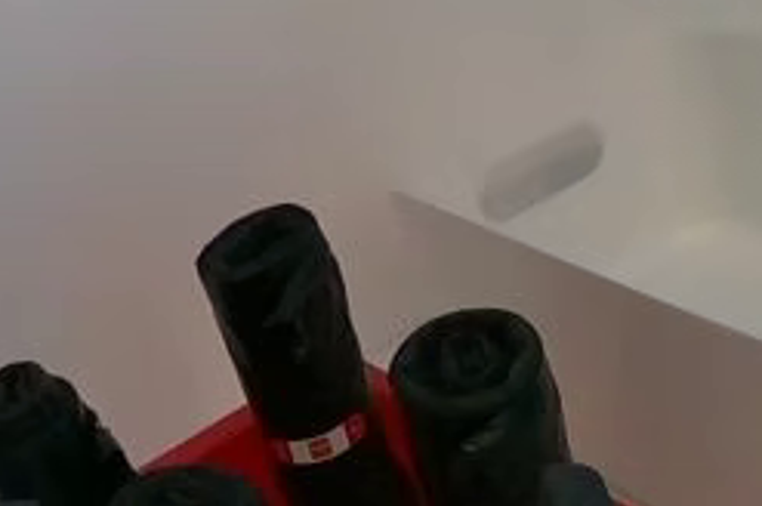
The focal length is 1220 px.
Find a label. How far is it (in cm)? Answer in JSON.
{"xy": [322, 448], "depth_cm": 41.4}
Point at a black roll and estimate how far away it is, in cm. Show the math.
Location: (269, 273)
Edges: (269, 435), (367, 398)
Apparent size = √((367 − 269)² + (435 − 398)²) = 105 px
Real size ≈ 3.6 cm
Depth = focal length × real size ÷ apparent size = 1220 × 3.6 ÷ 105 = 41.8 cm
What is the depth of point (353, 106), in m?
0.595
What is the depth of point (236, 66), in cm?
56.0
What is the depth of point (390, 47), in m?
0.599
